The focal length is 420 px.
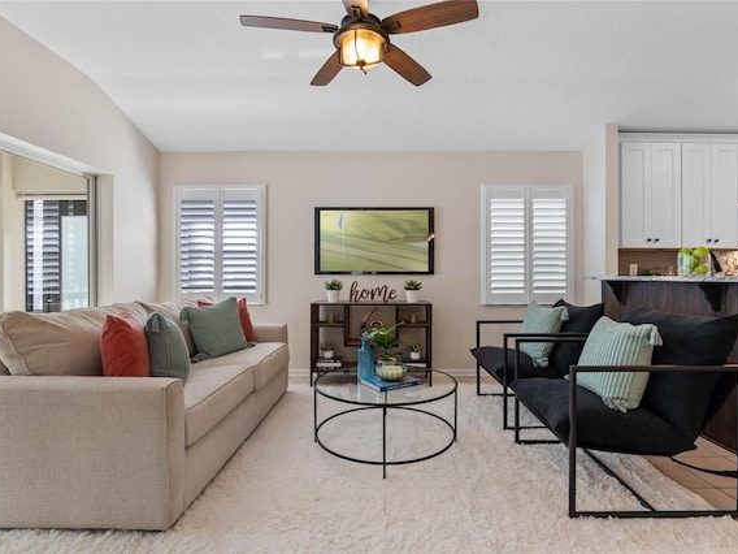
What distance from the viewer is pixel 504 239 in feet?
15.0

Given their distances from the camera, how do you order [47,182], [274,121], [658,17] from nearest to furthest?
1. [658,17]
2. [47,182]
3. [274,121]

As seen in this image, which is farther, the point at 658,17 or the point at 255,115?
the point at 255,115

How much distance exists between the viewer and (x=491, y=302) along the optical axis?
15.0ft

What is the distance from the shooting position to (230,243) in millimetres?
4671

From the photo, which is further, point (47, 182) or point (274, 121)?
point (274, 121)

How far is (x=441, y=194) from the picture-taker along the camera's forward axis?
182 inches

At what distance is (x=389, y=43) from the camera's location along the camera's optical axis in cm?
229

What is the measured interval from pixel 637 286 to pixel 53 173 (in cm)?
480

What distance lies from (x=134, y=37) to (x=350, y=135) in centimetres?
199

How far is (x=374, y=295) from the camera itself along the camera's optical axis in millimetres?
4613

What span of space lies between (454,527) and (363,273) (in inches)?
121

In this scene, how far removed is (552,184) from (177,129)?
3.95m

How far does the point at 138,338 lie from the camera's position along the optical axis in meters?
2.23

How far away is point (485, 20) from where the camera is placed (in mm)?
2784

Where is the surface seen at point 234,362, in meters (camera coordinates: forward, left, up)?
(2.98, 0.93, -0.59)

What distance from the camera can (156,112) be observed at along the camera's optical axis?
401cm

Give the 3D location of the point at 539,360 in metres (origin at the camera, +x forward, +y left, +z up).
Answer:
(3.04, -1.24, -0.61)

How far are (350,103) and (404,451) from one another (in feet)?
9.62

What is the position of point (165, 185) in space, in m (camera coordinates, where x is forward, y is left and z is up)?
(4.73, 2.23, 1.01)

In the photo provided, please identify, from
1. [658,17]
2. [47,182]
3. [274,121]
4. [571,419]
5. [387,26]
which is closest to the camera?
[571,419]

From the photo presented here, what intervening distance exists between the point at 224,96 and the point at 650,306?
3889 mm
